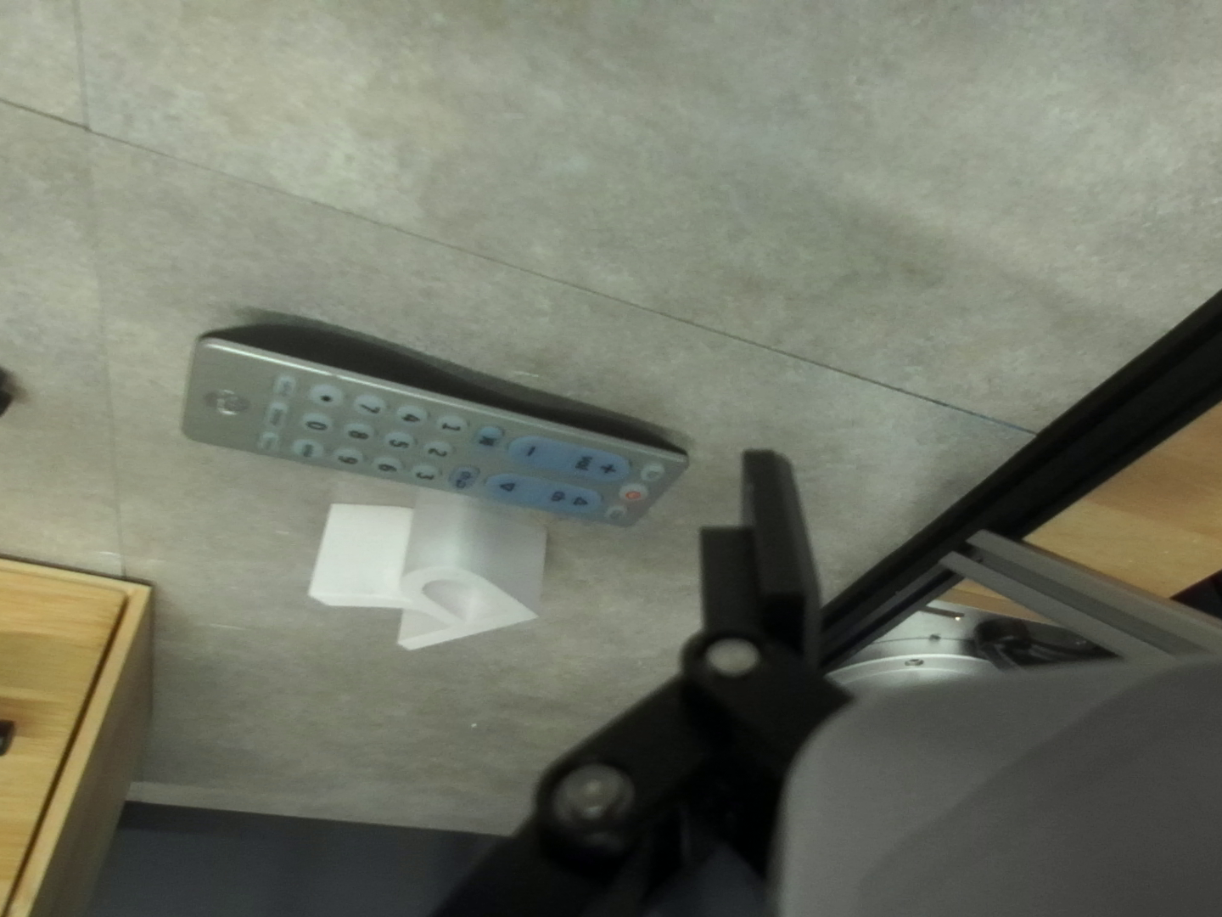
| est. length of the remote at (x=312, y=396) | 5.9 in |
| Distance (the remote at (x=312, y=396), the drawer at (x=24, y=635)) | 8.3 in |
